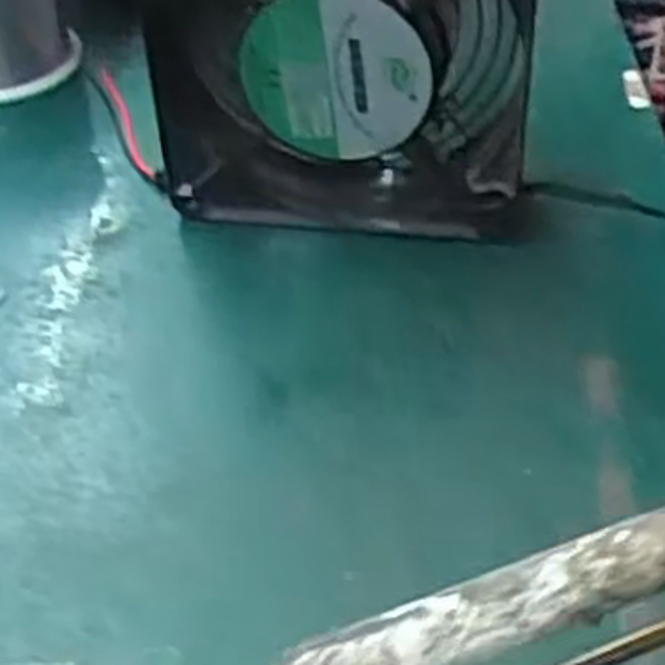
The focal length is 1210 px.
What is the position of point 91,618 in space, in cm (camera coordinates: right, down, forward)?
(-6.1, 7.2, 30.4)

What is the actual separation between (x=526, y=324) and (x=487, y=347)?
1.8 cm

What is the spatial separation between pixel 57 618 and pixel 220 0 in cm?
19.1

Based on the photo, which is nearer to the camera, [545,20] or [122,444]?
[122,444]

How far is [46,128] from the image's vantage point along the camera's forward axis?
48.2 centimetres

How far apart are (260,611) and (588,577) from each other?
0.137 m

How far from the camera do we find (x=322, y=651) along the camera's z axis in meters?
0.187

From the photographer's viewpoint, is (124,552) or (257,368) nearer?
(124,552)

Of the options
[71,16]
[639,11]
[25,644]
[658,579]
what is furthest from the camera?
[639,11]

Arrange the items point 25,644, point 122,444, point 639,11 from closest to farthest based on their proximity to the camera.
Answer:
point 25,644 → point 122,444 → point 639,11

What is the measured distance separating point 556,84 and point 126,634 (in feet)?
1.069

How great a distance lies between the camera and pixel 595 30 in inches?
21.97

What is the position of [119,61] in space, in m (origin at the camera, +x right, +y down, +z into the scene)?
(-0.087, -0.111, 0.507)

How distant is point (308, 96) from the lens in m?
0.386

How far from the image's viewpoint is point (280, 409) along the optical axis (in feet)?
1.181

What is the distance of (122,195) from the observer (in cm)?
43.9

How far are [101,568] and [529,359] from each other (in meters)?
0.142

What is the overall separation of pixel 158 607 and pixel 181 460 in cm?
5.1

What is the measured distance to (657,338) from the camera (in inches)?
14.78

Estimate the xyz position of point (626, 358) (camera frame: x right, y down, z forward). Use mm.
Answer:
(91, 8, 370)

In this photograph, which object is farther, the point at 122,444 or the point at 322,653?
the point at 122,444

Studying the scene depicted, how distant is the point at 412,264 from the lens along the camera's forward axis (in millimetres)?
409

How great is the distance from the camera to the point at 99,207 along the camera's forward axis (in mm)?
436
